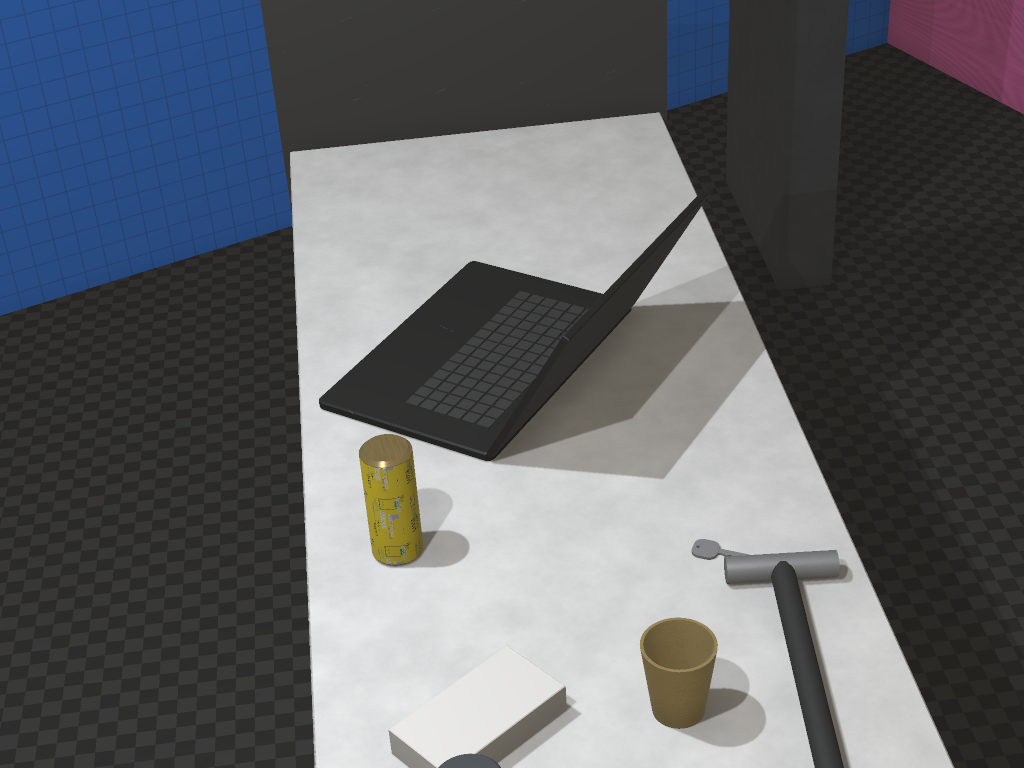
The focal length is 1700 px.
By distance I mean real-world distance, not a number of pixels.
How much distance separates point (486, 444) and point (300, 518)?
4.743 ft

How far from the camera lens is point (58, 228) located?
3874mm

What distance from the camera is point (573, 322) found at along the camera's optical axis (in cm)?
205.7

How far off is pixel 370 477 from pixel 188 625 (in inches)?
57.72

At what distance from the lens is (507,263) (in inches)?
86.66

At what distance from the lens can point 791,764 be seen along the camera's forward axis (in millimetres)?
1485

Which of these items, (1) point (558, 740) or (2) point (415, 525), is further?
(2) point (415, 525)

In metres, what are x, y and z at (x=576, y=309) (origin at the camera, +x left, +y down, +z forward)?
(-0.079, -0.091, 2.078)

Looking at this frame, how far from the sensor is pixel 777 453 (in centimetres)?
184.5

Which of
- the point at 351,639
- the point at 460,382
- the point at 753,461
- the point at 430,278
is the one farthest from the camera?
the point at 430,278

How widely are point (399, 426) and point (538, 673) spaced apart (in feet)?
1.455

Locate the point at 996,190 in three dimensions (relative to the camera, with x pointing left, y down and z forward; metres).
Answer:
(-1.179, -0.471, 4.130)

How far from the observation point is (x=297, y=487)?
3.328 metres

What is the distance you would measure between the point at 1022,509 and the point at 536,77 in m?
1.327

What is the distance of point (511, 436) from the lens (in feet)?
6.154

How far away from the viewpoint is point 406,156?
2.461 metres

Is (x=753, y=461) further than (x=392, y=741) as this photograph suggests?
Yes

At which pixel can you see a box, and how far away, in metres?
(481, 713), 1.511 metres

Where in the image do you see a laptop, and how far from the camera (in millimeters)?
(490,351), 2016 millimeters
